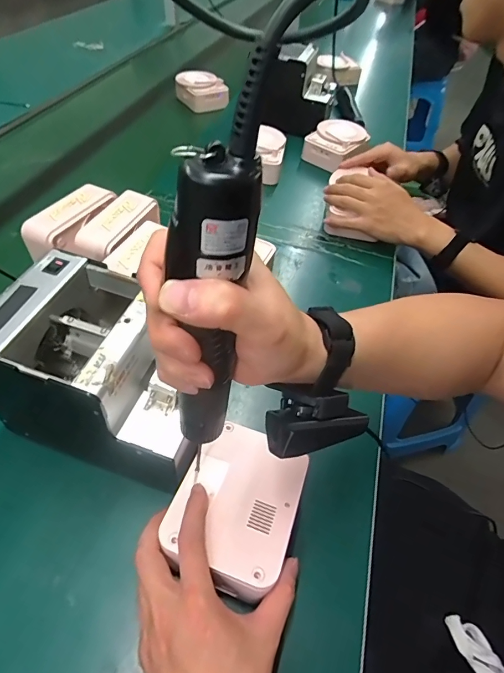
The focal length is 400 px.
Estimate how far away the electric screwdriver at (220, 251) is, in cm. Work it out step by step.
Edge pixels: (228, 151), (182, 436)
True size across the view: about 16.5 cm
Size in the image = sqrt((228 - 182)^2 + (436 - 151)^2) = 289 px
Depth = focal length * true size / size in the image = 400 * 16.5 / 289 = 22.8 cm
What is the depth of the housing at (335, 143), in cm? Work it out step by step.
Edge pixels: (303, 146), (367, 146)
True size across the view: about 13.7 cm
Size in the image = 367 - 303 = 64 px
Depth = focal length * true size / size in the image = 400 * 13.7 / 64 = 85.6 cm
